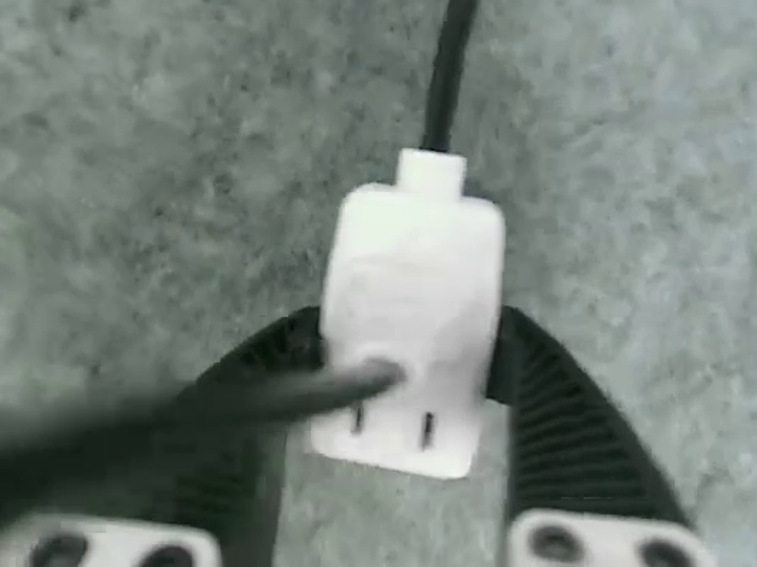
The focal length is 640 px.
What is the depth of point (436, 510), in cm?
14.3
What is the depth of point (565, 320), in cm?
14.1
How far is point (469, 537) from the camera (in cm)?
14.5
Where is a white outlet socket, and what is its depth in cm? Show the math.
Pixel: (415, 262)
Edges: (384, 466), (436, 152)
Apparent size = sqrt((436 - 384)^2 + (466 - 152)^2) = 318 px
Real size ≈ 5.8 cm
Depth = focal length * real size / apparent size = 640 * 5.8 / 318 = 11.7 cm
